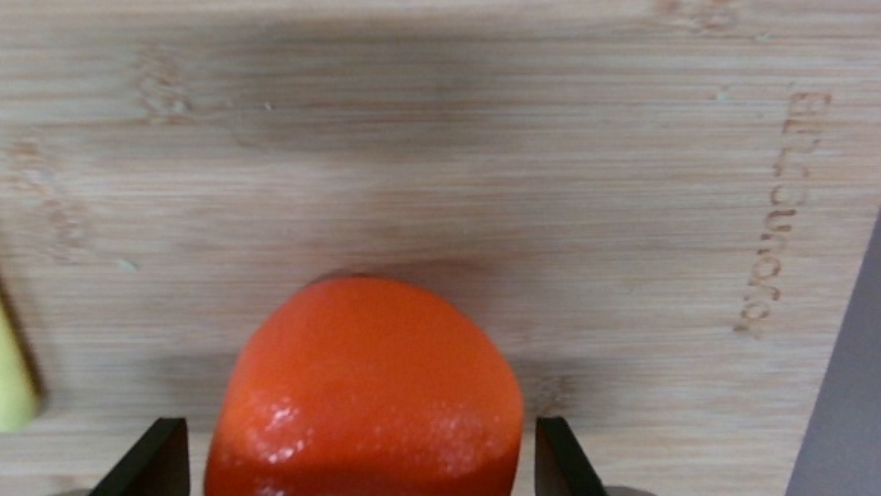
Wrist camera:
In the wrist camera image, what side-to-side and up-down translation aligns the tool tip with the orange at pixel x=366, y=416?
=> 0.004 m right; 0.027 m up.
